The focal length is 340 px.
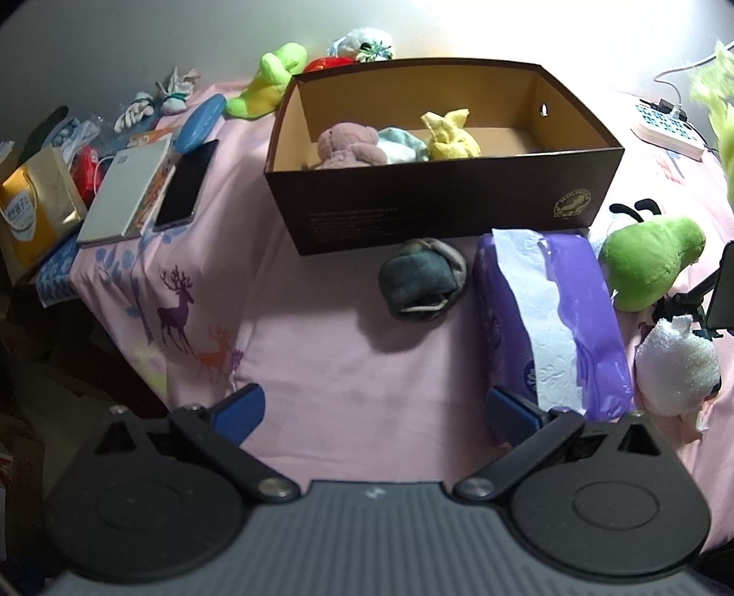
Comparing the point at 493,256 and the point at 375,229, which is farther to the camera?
the point at 375,229

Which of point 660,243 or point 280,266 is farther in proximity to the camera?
point 280,266

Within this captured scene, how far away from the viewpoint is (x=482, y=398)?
25.3cm

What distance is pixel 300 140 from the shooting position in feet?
1.211

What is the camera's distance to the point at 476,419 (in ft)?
0.807

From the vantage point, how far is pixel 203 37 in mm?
487

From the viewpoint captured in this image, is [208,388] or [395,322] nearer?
[395,322]

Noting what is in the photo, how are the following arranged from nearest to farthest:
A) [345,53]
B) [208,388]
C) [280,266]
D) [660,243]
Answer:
[660,243], [280,266], [208,388], [345,53]

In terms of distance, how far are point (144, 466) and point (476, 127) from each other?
504 millimetres

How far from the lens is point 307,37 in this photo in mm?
516

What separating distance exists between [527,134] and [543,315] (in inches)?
13.63

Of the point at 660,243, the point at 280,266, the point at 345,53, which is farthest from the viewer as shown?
the point at 345,53

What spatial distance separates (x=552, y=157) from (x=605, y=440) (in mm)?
238

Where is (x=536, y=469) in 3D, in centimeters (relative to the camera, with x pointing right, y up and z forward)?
(3.4, -3.6, 6.3)

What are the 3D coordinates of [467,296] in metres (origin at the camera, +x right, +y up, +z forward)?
(0.078, 0.008, 0.295)

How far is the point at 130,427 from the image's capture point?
0.068m

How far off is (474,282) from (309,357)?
15.6 cm

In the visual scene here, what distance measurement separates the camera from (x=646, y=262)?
22.3 centimetres

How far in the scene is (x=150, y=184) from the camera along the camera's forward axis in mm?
455

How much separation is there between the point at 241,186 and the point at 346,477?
0.376m

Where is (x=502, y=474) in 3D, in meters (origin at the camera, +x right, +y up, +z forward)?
(0.025, -0.034, 0.060)

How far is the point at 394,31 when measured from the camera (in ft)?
1.636

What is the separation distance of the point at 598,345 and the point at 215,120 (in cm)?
61.6
